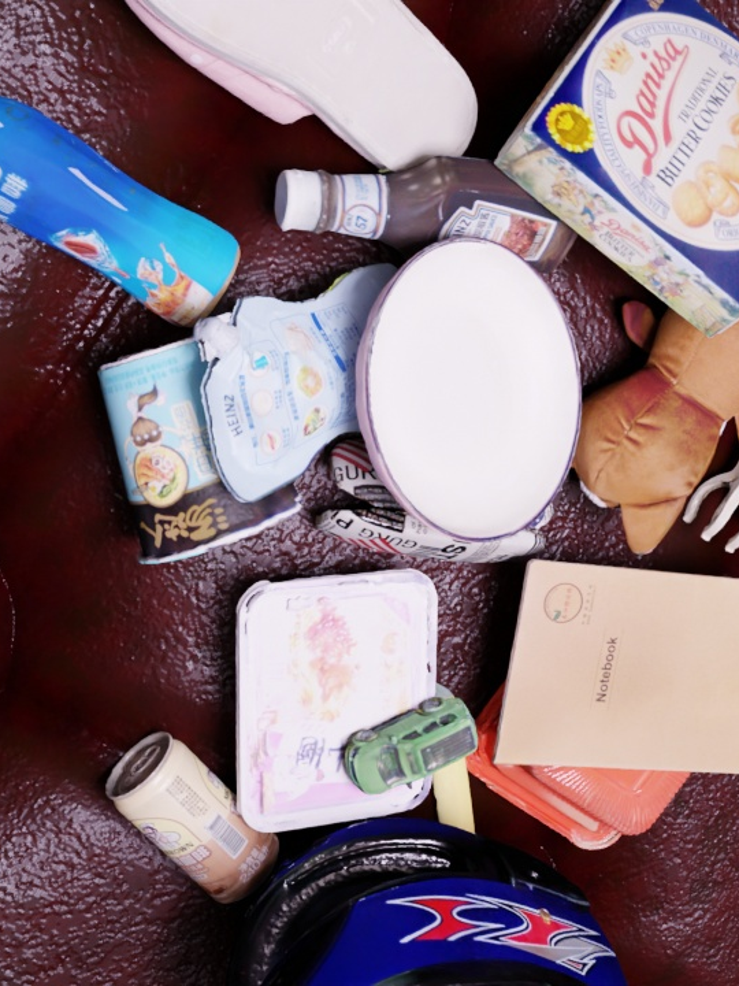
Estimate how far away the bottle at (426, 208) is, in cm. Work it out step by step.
Endpoints: (275, 187), (577, 237)
Real span: about 19.5 cm
Span in pixels = sqrt((577 - 275)^2 + (237 - 187)^2) = 306 px
Focal length: about 1260 px
Depth = focal length * real span / span in pixels = 1260 * 19.5 / 306 = 80.3 cm
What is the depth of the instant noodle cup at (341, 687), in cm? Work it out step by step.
Endpoints: (337, 574), (337, 822)
Real span: about 16.9 cm
Span in pixels = 822 - 574 = 248 px
Depth = focal length * real span / span in pixels = 1260 * 16.9 / 248 = 85.9 cm
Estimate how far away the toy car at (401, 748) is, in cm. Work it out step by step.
Endpoints: (347, 774), (471, 717)
Real span: about 9.1 cm
Span in pixels = sqrt((471 - 347)^2 + (774 - 717)^2) = 136 px
Depth = focal length * real span / span in pixels = 1260 * 9.1 / 136 = 84.3 cm
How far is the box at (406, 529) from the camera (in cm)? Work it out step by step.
Endpoints: (330, 469), (545, 544)
Real span: about 15.4 cm
Span in pixels = sqrt((545 - 330)^2 + (544 - 469)^2) = 228 px
Depth = focal length * real span / span in pixels = 1260 * 15.4 / 228 = 85.1 cm
